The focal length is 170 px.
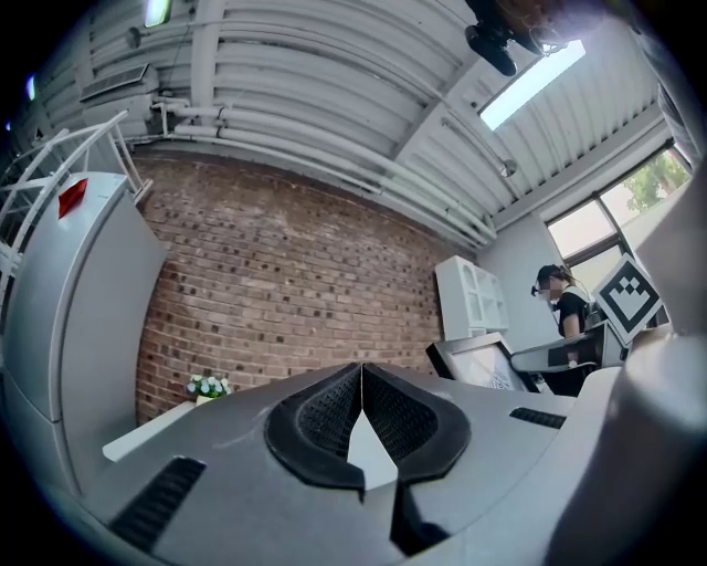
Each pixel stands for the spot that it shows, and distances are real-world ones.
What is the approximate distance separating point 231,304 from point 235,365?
32.3cm

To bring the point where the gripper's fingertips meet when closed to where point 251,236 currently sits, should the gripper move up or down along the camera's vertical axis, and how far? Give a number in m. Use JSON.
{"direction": "up", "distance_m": 0.348}

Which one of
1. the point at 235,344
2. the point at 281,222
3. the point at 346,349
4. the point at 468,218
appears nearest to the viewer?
the point at 235,344

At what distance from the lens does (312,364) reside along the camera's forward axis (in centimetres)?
87.2

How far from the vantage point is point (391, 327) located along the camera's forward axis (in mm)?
1186

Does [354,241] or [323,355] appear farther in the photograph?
[354,241]

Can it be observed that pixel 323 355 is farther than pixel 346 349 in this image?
No

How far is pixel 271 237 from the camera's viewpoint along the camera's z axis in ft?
3.316

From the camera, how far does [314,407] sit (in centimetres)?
6.3

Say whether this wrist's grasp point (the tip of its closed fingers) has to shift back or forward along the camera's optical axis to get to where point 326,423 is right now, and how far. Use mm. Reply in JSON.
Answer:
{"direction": "back", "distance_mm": 41}

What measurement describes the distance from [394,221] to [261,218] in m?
1.217

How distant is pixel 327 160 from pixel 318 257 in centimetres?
79.6

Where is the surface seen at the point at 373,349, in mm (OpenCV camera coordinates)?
(113, 453, 1064)

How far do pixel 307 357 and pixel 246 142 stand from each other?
5.308ft

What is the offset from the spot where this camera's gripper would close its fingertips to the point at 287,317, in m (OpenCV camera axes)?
(-0.402, 0.152, 0.792)

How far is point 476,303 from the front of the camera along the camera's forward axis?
1288 mm

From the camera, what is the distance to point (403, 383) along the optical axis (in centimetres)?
7.6

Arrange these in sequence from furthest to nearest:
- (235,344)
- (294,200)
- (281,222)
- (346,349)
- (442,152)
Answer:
(442,152)
(294,200)
(281,222)
(346,349)
(235,344)

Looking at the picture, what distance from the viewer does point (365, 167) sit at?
1.299m

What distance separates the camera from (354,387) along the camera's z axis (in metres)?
0.095

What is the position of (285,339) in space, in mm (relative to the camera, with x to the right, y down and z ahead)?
(-394, 321, 856)

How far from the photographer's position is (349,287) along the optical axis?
3.752 feet

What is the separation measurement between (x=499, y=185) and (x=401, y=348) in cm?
227.4

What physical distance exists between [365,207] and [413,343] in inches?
49.96

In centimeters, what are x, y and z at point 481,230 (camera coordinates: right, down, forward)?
(168.3, -69.8, 191.7)

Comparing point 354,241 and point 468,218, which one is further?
point 468,218

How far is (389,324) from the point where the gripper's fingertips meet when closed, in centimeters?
112.9
